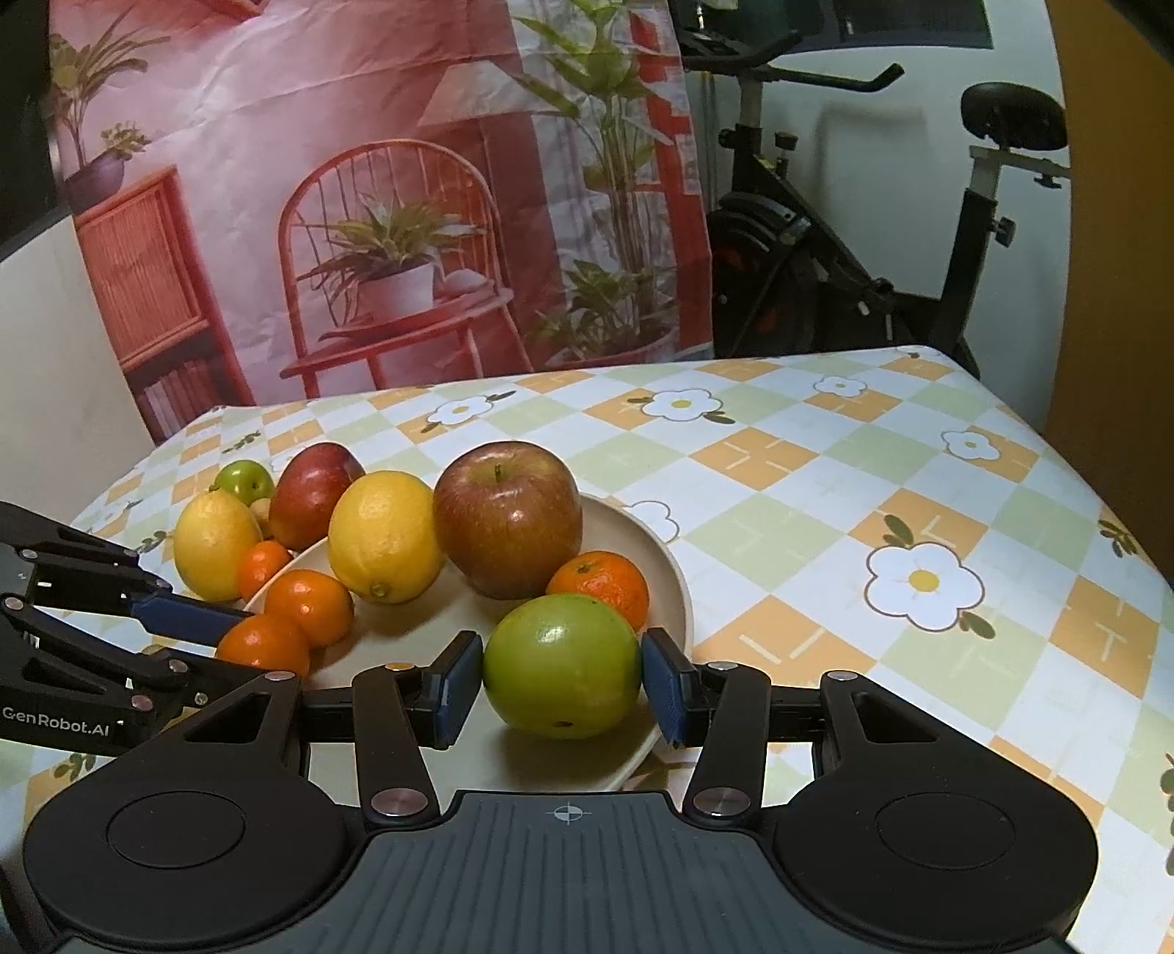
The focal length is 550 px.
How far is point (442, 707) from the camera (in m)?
0.100
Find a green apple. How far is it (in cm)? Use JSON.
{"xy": [562, 676], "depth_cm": 12.5}
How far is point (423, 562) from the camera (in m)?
0.224
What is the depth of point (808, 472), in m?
0.276
